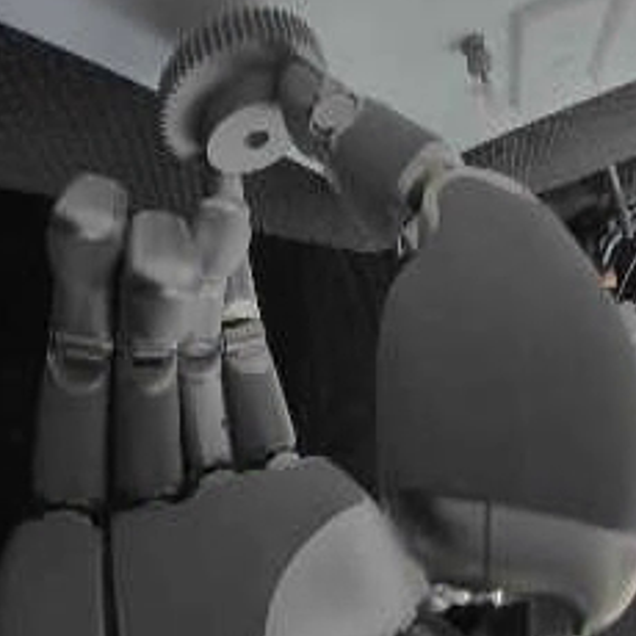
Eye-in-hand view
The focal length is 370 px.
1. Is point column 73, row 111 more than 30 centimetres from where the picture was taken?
No.
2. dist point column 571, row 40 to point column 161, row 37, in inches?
~8.5 inches.
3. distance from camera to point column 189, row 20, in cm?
~11.4 centimetres.
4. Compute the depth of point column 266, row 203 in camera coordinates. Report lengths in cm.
~33.9 centimetres.
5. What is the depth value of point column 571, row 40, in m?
~0.160 metres.
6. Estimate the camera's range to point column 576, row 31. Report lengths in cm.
~15.3 centimetres.
